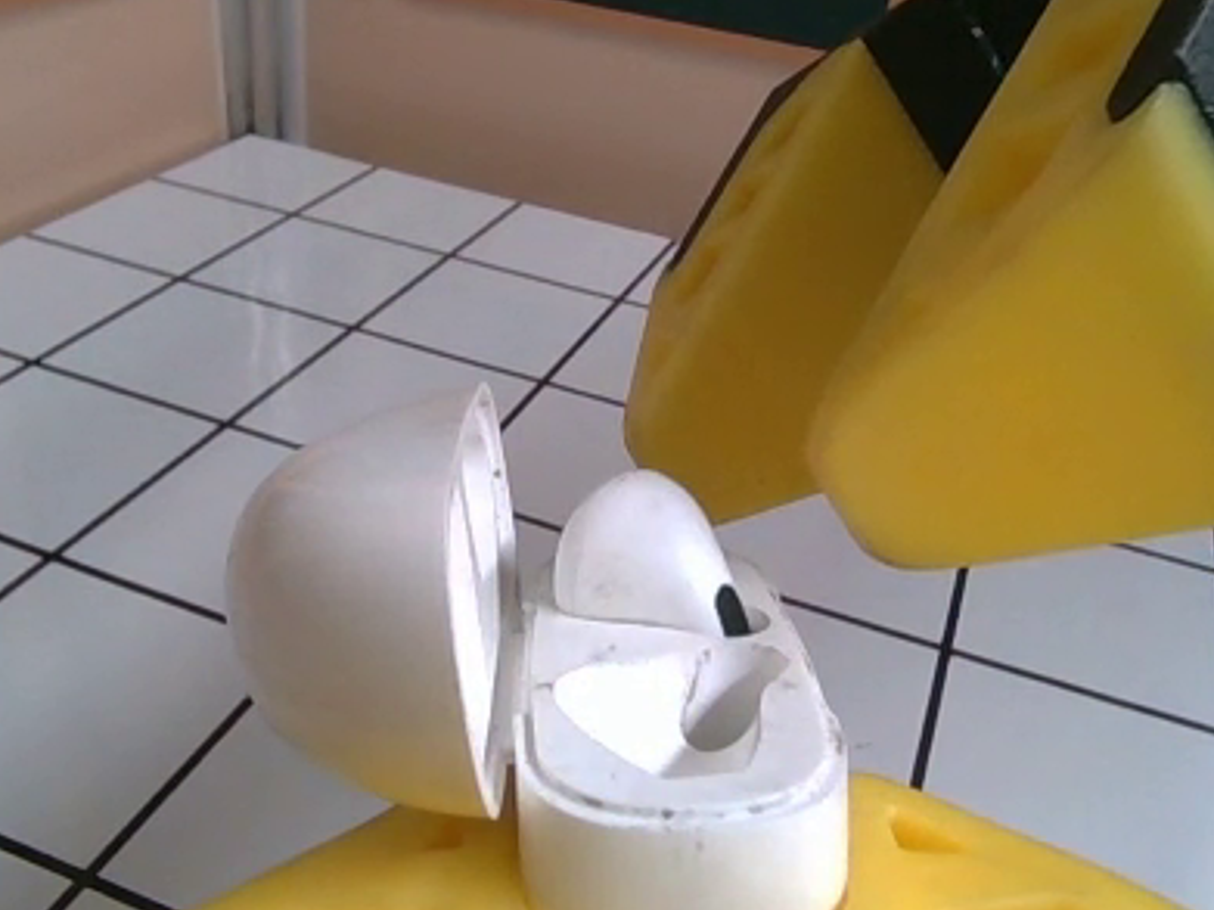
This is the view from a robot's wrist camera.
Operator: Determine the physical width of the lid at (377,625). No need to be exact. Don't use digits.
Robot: Nineteen millimetres
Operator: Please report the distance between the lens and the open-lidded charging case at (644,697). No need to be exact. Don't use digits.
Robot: Eighty-one millimetres
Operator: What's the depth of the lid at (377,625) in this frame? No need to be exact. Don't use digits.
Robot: Seventy-six millimetres
